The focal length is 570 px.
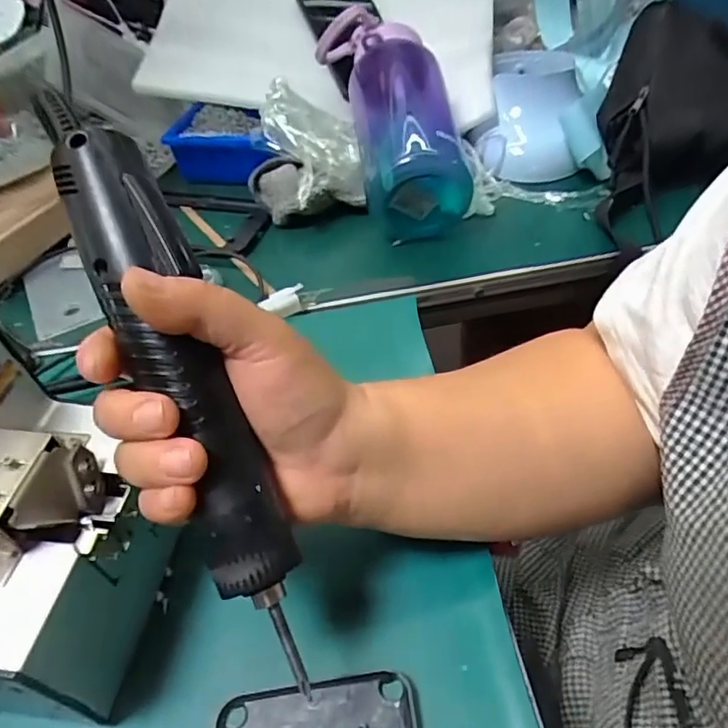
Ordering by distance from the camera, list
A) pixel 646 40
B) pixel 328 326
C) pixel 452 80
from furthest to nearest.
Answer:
1. pixel 452 80
2. pixel 646 40
3. pixel 328 326

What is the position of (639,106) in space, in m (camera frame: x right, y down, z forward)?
(0.238, -0.221, 0.487)

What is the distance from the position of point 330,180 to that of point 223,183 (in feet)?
0.49

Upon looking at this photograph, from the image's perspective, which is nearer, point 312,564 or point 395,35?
point 312,564

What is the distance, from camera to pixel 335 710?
0.25 m

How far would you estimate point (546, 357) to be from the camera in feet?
1.06

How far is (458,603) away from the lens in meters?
0.28

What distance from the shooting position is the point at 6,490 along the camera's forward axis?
0.23m

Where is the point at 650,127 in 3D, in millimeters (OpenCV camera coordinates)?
(234, -193, 461)

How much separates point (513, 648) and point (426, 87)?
51.0 cm

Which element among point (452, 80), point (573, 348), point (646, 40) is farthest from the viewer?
point (452, 80)

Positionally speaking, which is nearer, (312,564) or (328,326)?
(312,564)

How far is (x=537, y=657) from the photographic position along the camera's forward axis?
39.3 cm

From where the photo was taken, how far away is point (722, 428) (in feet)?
0.76

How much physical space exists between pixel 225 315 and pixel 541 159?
0.43 metres

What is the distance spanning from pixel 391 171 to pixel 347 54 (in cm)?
18.3

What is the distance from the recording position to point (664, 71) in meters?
0.47

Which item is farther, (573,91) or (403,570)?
(573,91)

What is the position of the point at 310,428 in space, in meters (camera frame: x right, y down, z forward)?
(-0.022, 0.026, 0.231)

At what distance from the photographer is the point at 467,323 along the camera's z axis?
0.50 m

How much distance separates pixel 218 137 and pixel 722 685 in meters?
0.58

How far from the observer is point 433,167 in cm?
44.0

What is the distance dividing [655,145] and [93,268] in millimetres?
436
